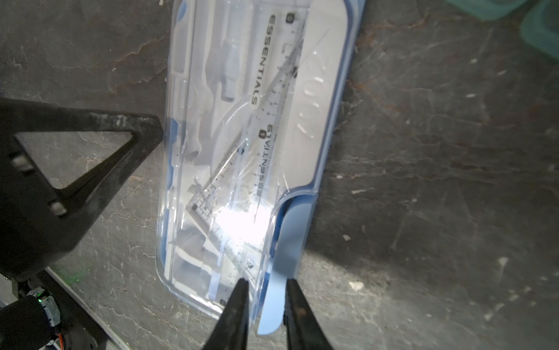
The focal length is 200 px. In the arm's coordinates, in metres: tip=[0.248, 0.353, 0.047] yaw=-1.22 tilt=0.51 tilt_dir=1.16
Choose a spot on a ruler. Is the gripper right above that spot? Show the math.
Ruler: at (230, 209)
Spot straight below the gripper: (276, 276)
Error right in the image ≈ -0.031 m
Error up in the image ≈ 0.028 m
Image right, in the arm's axes = (cos(yaw), sin(yaw)) = (cos(-1.22), sin(-1.22)) = (0.344, -0.939)
Image up, in the arm's axes = (-sin(yaw), cos(yaw)) = (0.939, 0.344)
Move = error right × image right + error up × image up = -0.031 × (0.344, -0.939) + 0.028 × (0.939, 0.344) = (0.016, 0.039) m
Goal = tip + move = (0.248, 0.353) + (0.016, 0.039) = (0.264, 0.392) m
Length of the move = √(0.016² + 0.039²) = 0.042 m
Lined up (within 0.02 m)? 0.042 ≥ 0.02, so no
